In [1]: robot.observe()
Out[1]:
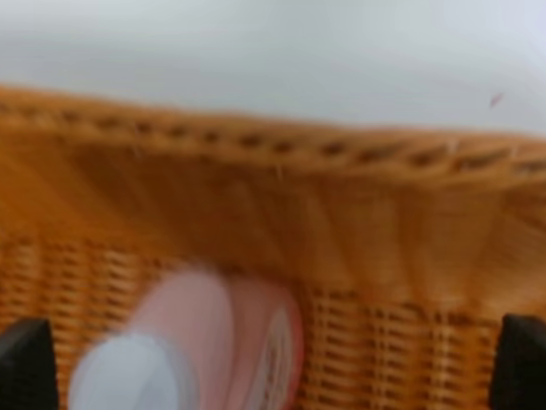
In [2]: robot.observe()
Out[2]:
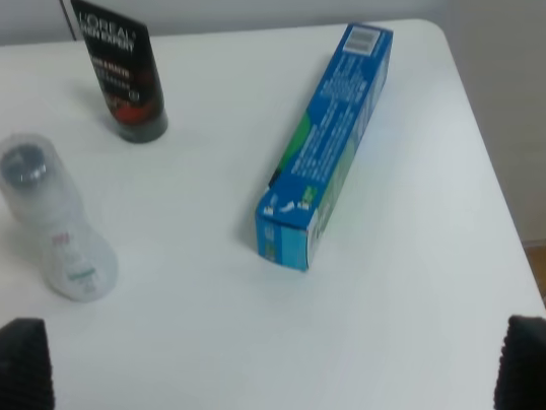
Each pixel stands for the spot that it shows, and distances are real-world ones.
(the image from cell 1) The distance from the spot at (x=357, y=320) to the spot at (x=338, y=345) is 0.5 inches.
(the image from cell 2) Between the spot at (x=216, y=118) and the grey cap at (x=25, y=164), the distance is 10.5 inches.
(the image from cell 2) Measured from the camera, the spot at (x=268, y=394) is 16.4 inches away.
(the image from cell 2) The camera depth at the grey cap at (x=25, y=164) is 13.5 inches.
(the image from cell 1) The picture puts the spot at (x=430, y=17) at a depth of 10.8 inches.
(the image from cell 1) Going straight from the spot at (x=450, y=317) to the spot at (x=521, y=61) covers 4.4 inches.
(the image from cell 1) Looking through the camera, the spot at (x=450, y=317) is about 9.8 inches away.
